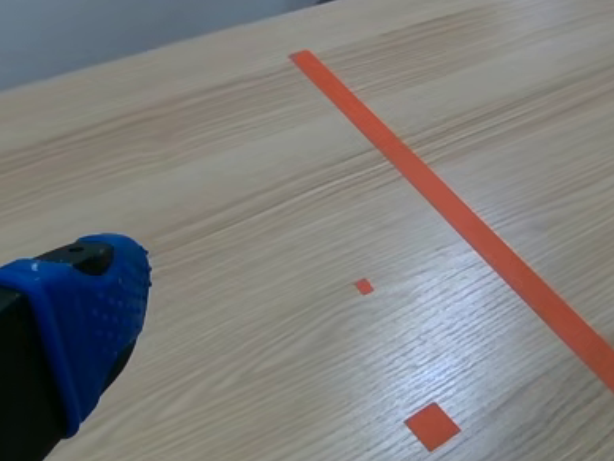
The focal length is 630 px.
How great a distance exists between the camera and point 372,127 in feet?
1.468

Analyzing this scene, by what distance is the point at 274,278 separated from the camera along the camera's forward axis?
35.4 cm

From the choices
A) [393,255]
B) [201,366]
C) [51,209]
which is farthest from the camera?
[51,209]

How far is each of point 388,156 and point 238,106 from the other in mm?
120

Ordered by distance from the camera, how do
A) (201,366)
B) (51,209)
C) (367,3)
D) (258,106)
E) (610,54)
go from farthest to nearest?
(367,3) > (610,54) > (258,106) > (51,209) > (201,366)

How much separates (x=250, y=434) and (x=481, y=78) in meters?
0.337

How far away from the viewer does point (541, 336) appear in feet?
1.064

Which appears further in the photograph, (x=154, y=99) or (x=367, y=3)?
(x=367, y=3)

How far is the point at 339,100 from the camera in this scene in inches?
18.46

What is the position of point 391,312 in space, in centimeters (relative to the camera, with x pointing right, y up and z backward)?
(4.6, -4.5, -33.7)

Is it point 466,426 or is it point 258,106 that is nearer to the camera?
point 466,426

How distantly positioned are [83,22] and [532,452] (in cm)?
106.6

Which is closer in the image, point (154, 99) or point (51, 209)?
point (51, 209)

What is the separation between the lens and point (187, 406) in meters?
0.302

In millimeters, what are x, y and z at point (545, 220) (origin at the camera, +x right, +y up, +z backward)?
(150, 6, -382)

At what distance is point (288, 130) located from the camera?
44.5cm

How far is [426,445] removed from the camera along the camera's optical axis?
285 mm

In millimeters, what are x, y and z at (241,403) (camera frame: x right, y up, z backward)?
(-31, -84, -303)

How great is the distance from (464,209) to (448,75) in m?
0.151

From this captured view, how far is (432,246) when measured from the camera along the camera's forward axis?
1.212 ft

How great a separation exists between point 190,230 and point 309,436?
15.0 centimetres

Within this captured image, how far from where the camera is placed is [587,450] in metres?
0.281

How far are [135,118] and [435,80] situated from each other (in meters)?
0.230
